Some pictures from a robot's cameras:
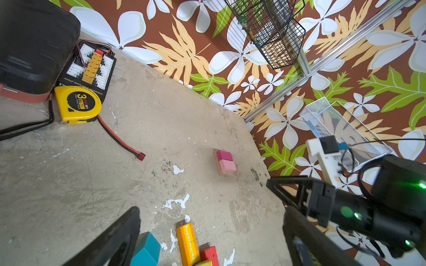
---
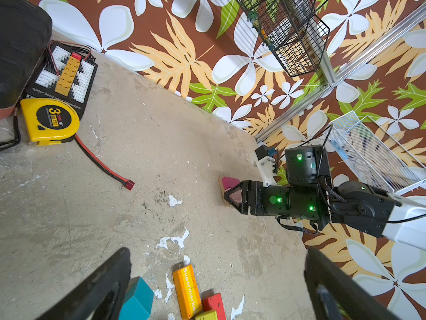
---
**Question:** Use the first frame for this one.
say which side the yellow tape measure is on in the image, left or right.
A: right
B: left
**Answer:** B

